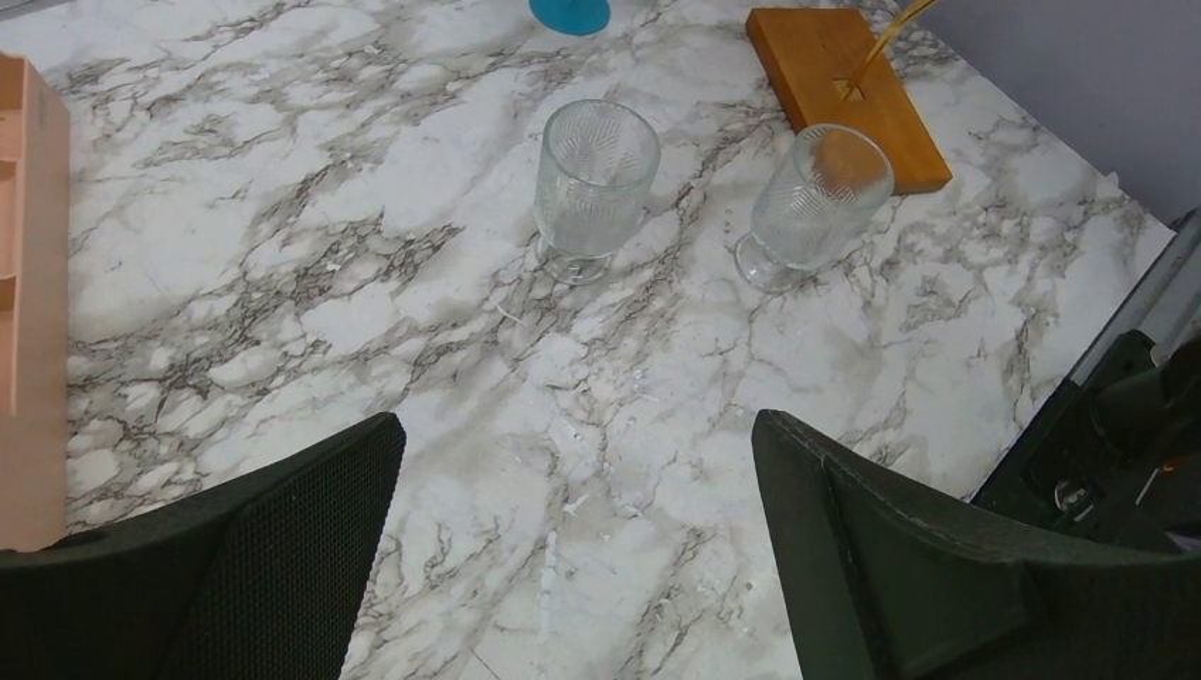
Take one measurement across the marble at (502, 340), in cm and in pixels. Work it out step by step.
True size: about 73.6 cm
Edges: (71, 340), (1089, 340)
Size in pixels = 1089 - 71 = 1018 px
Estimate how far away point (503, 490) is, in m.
0.369
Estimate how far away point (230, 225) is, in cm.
40.5
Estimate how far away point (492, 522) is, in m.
0.360
